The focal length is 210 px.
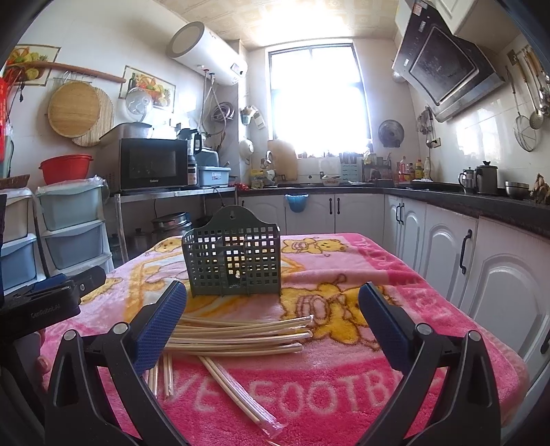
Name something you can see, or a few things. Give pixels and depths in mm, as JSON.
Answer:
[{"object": "grey perforated utensil holder", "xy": [235, 261], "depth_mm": 368}, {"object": "pink bear-print blanket", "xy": [344, 395], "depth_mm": 147}]

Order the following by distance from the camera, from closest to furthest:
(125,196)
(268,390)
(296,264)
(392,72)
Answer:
(268,390) < (296,264) < (125,196) < (392,72)

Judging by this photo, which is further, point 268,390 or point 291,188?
point 291,188

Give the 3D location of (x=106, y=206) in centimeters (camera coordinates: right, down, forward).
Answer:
(-79.3, -9.5, 77.4)

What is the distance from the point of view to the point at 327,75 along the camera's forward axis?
2.002m

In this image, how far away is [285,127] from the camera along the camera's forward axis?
2262mm

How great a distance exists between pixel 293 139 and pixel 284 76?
35.64 inches

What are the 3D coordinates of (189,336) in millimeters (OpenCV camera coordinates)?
(-115, 151, 245)

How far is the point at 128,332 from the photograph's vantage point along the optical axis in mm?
60

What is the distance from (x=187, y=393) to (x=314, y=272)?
0.338m

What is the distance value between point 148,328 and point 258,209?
1.765 m

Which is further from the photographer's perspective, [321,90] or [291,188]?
[321,90]

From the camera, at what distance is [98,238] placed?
68.9cm

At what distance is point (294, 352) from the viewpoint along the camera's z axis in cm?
22.2

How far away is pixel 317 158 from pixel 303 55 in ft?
4.852

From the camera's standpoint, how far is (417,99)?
4.921 feet

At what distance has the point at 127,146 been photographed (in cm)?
77.1

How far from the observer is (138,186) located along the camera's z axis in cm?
84.9
